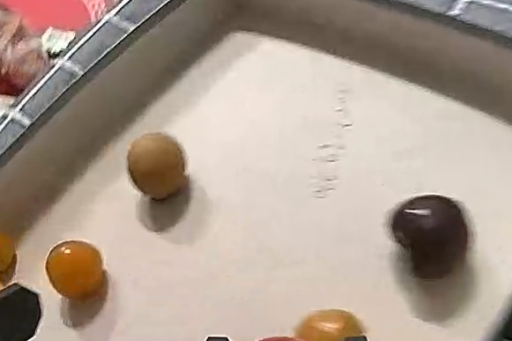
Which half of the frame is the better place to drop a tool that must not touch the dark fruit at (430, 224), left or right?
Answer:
left
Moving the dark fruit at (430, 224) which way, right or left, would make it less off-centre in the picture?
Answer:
left
